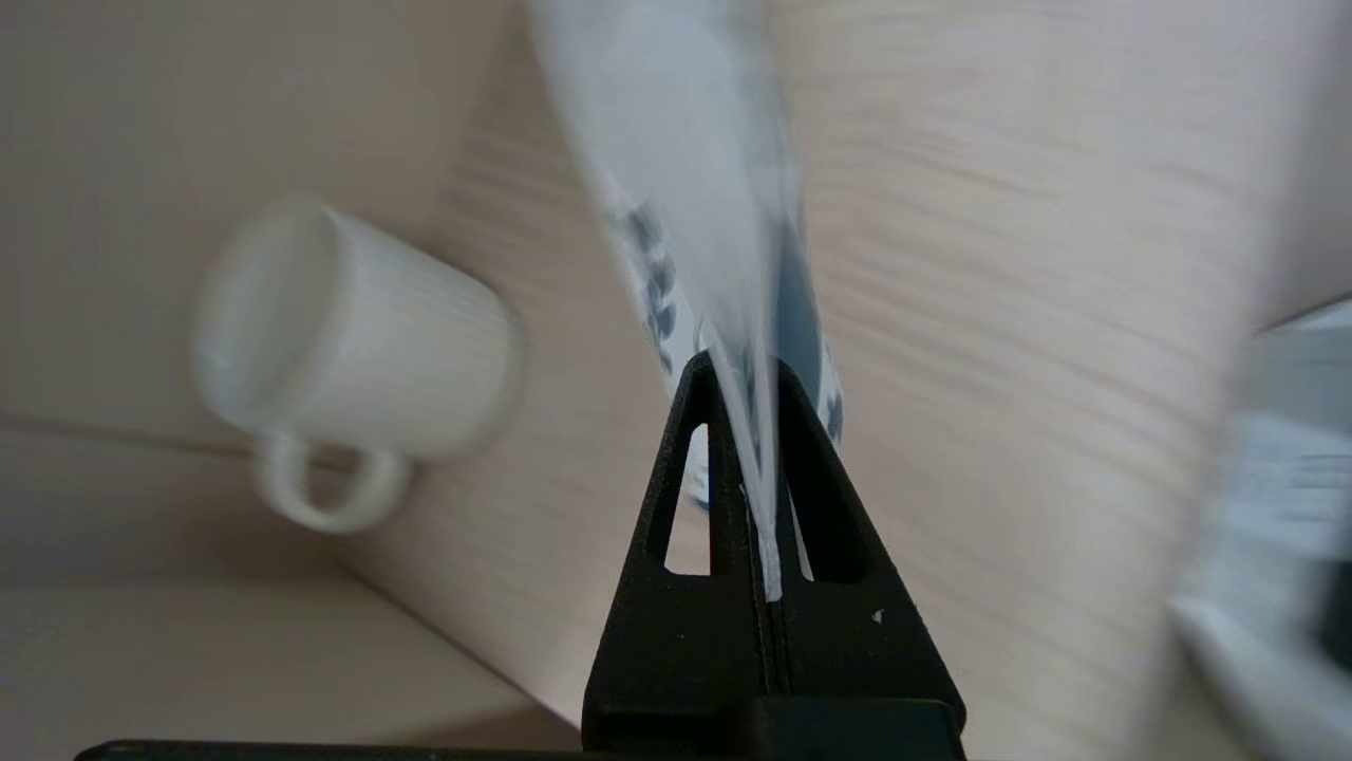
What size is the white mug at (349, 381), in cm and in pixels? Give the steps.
Physical size ≈ 12.7 cm
Opposite edges: (202, 306), (469, 443)
Apparent size = √((469 - 202)² + (443 - 306)²) = 300 px
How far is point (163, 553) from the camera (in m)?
0.311
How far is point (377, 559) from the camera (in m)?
0.347
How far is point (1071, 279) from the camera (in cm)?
22.4
